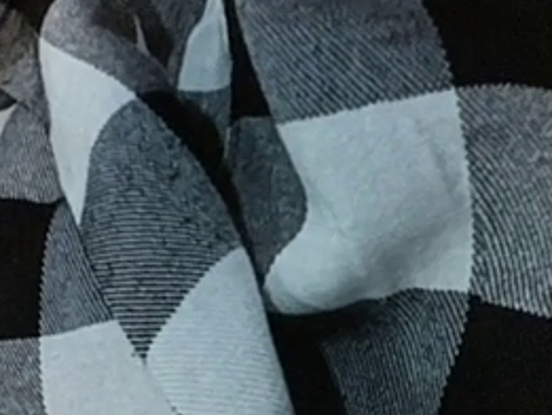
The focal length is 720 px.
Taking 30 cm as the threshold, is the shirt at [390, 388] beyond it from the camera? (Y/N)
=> N
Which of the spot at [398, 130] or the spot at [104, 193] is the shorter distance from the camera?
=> The spot at [398, 130]
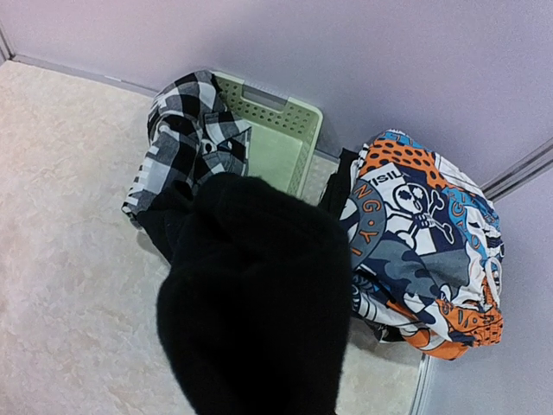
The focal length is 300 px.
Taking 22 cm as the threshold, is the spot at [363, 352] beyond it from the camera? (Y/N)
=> Y
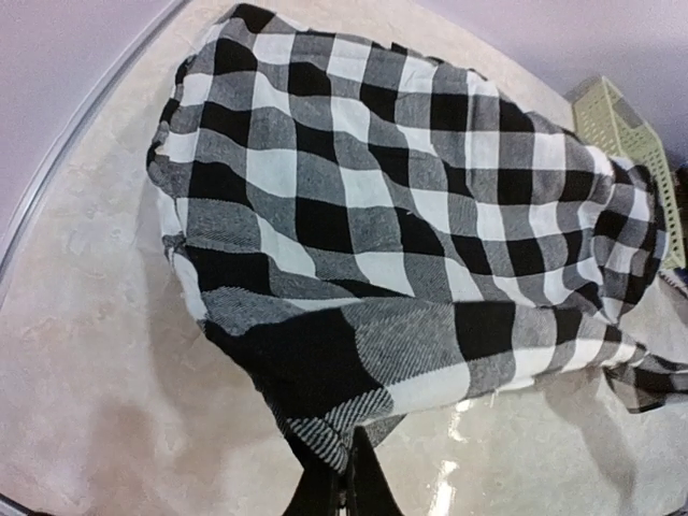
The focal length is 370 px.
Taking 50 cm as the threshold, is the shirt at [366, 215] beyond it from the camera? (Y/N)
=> N
